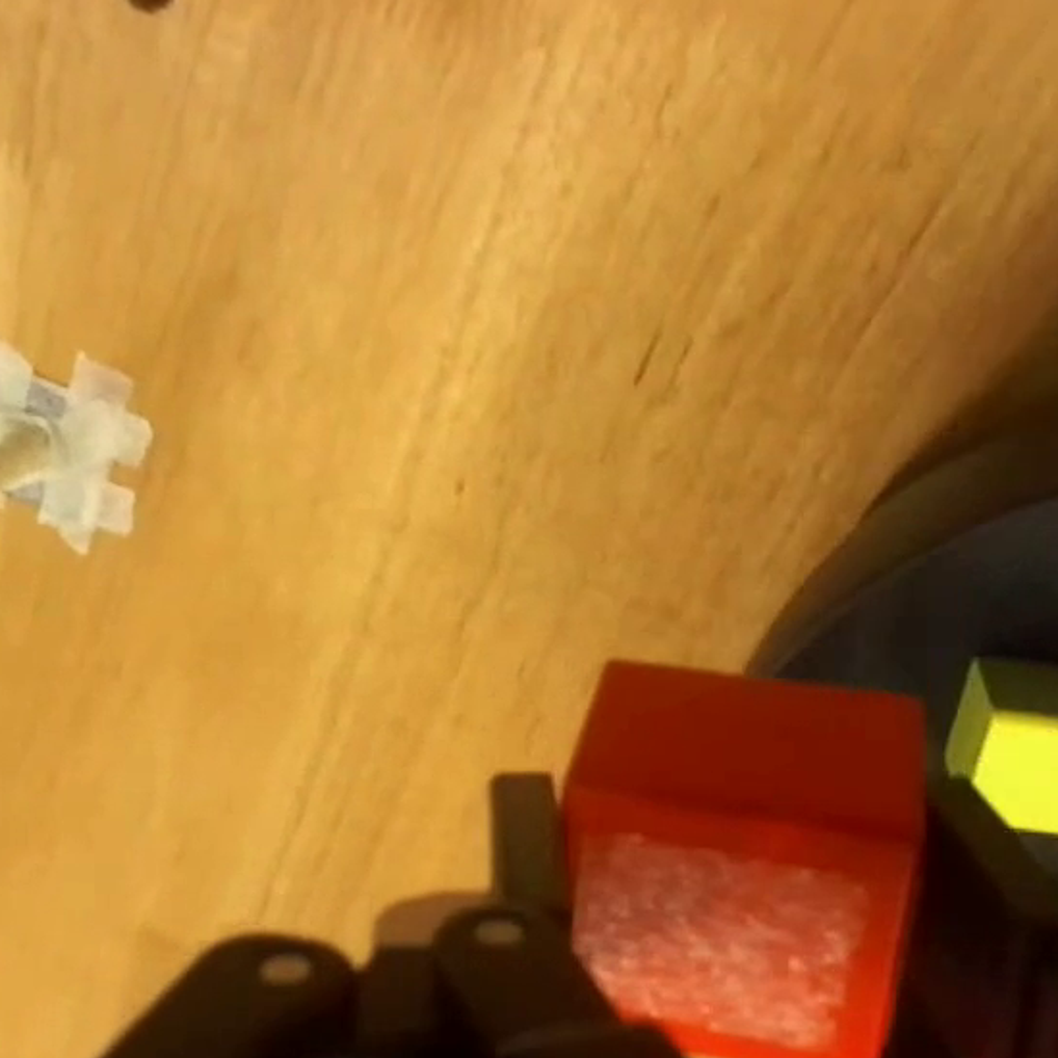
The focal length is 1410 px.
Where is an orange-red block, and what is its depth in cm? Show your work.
Position in the image: (742, 802)
Edge pixels: (567, 846), (915, 894)
Apparent span = sqrt((915 - 567)^2 + (894 - 846)^2) = 351 px
True span: about 3.5 cm
Distance from the camera = focal length * true span / apparent span = 1410 * 3.5 / 351 = 14.1 cm
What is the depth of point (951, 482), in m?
0.232
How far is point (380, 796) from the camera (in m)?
0.356
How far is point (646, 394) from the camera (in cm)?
27.7
